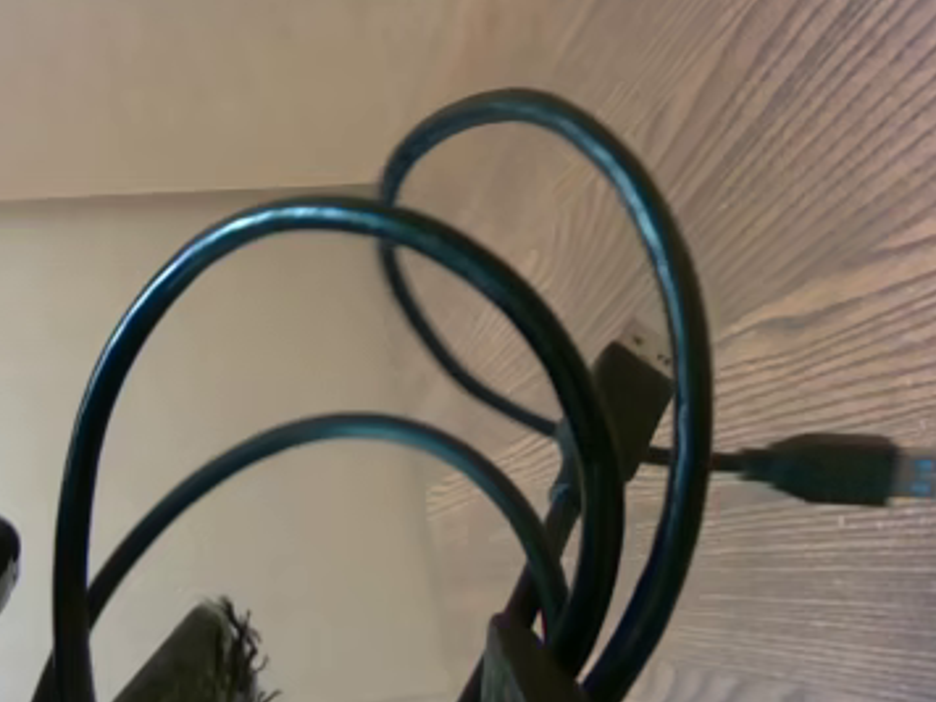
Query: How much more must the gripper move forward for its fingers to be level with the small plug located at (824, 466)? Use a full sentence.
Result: Only counting the approach direction, the small plug located at (824, 466) is forward of the fingertip plane by 22.3cm.
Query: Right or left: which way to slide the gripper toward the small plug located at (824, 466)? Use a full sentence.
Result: Horizontally, the small plug located at (824, 466) is offset from the gripper to the right.
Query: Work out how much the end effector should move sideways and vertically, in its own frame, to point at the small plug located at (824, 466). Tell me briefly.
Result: Move the gripper 18.0cm right and 11.9cm down.
